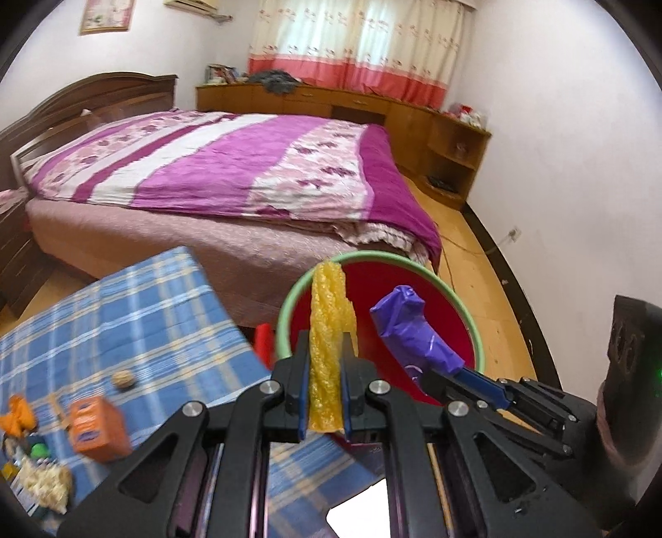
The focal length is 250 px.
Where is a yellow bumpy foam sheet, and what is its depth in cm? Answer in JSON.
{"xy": [329, 331], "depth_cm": 11.1}
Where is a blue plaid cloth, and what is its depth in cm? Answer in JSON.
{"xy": [124, 323], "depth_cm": 23.4}
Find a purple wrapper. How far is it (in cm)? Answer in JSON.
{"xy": [410, 327], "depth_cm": 15.1}
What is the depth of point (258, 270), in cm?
57.0
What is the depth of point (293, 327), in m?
0.274
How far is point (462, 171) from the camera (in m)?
2.035
